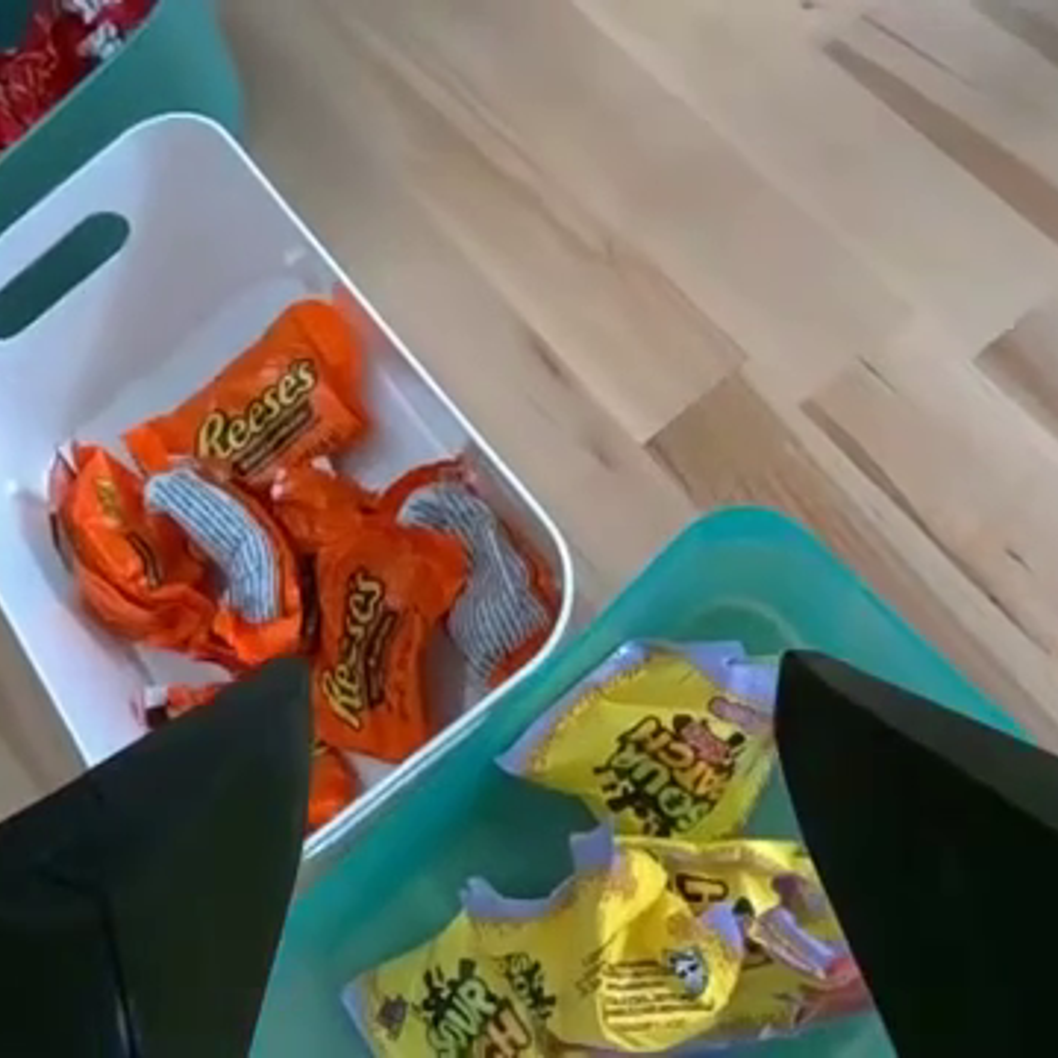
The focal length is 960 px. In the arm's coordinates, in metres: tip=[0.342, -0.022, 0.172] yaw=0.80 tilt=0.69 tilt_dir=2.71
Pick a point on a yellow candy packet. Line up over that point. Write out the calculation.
Yellow candy packet: pixel (656, 739)
Spot straight below the gripper: (662, 755)
Gap right in the picture: about -0.001 m
Gap up in the picture: about 0.004 m
Picture right, in the arm's axes = (cos(yaw), sin(yaw)) = (cos(0.80), sin(0.80)) = (0.697, 0.717)
Picture up, in the arm's axes = (-sin(yaw), cos(yaw)) = (-0.717, 0.697)
Move = gap right * picture right + gap up * picture up = -0.001 * (0.697, 0.717) + 0.004 * (-0.717, 0.697) = (-0.004, 0.002) m
Goal = tip + move = (0.342, -0.022) + (-0.004, 0.002) = (0.338, -0.020) m
Length of the move = sqrt((-0.004)^2 + 0.002^2) = 0.004 m
Lined up before the move (within 0.02 m)? 0.004 < 0.02, so yes
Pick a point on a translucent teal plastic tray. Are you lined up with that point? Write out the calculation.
Translucent teal plastic tray: pixel (747, 583)
Spot straight below the gripper: (662, 755)
Gap right in the picture: about 0.025 m
Gap up in the picture: about 0.046 m
Picture right, in the arm's axes = (cos(yaw), sin(yaw)) = (cos(0.80), sin(0.80)) = (0.697, 0.717)
Picture up, in the arm's axes = (-sin(yaw), cos(yaw)) = (-0.717, 0.697)
Move = gap right * picture right + gap up * picture up = 0.025 * (0.697, 0.717) + 0.046 * (-0.717, 0.697) = (-0.016, 0.050) m
Goal = tip + move = (0.342, -0.022) + (-0.016, 0.050) = (0.326, 0.028) m
Length of the move = sqrt((-0.016)^2 + 0.050^2) = 0.052 m
Lined up (within 0.02 m)? 0.052 >= 0.02, so no
